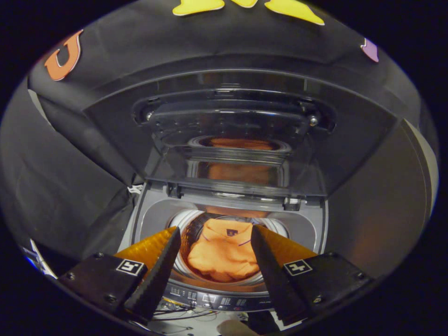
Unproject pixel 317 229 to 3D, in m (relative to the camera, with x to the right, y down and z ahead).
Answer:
(0.152, 0.113, 0.186)

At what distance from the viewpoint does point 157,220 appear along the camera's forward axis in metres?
0.25

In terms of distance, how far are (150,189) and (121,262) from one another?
214 mm

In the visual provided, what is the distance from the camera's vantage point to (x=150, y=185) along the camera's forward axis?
0.26m

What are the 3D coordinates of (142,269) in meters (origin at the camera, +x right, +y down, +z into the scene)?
(-0.050, 0.072, 0.061)

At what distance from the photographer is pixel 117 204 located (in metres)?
0.83

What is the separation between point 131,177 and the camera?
2.807ft

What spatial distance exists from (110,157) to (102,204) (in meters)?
0.39

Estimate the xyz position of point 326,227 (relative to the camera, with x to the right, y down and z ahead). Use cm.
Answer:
(17.2, 11.3, 18.6)

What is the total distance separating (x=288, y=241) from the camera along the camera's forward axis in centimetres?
11.1

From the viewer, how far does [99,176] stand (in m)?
0.66

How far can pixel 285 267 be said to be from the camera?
68mm

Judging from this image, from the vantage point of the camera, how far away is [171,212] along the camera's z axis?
26.2 centimetres

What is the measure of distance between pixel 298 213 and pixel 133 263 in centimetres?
22.0

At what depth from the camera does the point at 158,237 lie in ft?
0.38
